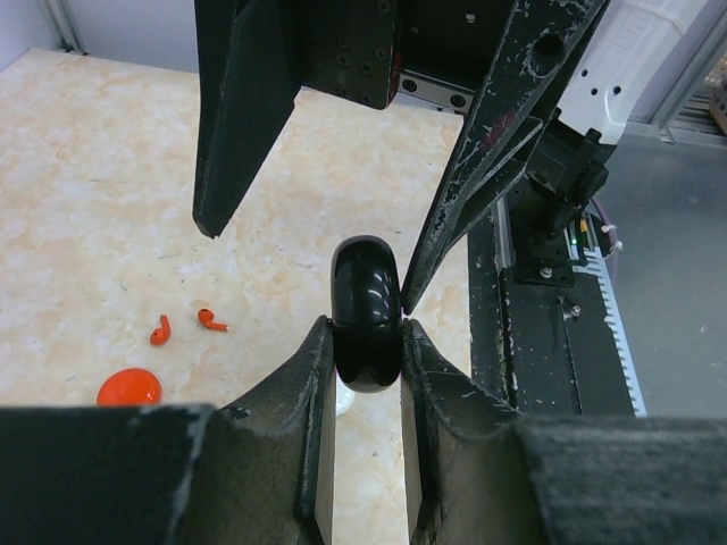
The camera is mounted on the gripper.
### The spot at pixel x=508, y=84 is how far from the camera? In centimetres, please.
Estimated at 11.2 centimetres.

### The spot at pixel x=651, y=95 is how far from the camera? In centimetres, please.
Estimated at 72.5 centimetres.

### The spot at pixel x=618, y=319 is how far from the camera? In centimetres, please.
Estimated at 48.5 centimetres.

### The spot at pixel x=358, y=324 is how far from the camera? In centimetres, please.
Estimated at 11.9 centimetres.

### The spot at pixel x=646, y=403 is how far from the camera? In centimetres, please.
Estimated at 42.8 centimetres.

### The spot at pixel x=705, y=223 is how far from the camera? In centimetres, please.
Estimated at 60.5 centimetres.

